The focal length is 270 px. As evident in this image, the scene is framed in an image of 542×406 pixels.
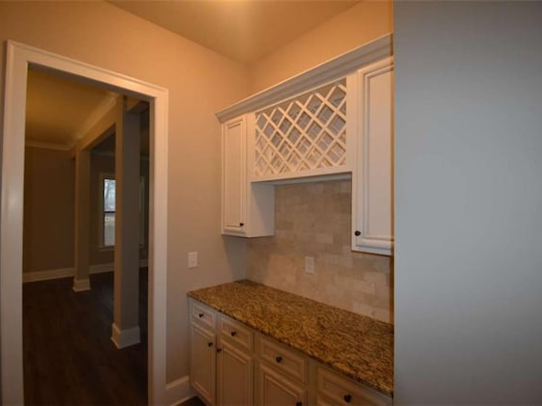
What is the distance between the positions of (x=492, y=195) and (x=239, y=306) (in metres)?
1.67

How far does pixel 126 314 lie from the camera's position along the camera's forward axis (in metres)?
2.98

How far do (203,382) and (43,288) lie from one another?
507 centimetres

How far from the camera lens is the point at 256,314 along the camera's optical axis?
1.72 metres

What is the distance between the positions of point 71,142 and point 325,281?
6.15m

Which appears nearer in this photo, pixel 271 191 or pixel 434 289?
pixel 434 289

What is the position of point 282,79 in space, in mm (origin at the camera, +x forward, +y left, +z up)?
(2309, -101, 1046)

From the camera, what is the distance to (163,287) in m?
2.04

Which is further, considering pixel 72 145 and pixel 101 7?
pixel 72 145

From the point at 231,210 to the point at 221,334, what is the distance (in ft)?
3.10

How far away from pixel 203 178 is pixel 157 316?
1116mm

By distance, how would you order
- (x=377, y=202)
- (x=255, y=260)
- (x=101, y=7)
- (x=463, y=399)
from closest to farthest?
(x=463, y=399) → (x=377, y=202) → (x=101, y=7) → (x=255, y=260)

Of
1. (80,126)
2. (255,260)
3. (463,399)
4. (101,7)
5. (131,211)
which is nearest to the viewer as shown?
(463,399)

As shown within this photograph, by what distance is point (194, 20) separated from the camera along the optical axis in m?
1.97

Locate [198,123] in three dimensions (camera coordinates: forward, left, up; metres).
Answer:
(2.26, 0.60, 0.66)

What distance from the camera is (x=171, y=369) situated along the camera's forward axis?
209cm

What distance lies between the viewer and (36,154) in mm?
5671

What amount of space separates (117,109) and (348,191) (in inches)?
109

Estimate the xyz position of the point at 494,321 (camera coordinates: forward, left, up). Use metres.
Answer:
(0.49, -0.40, -0.21)

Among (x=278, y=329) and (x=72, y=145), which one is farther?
(x=72, y=145)

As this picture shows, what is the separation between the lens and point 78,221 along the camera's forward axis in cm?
518

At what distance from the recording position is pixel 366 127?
1421mm

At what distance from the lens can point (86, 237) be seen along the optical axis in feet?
17.3
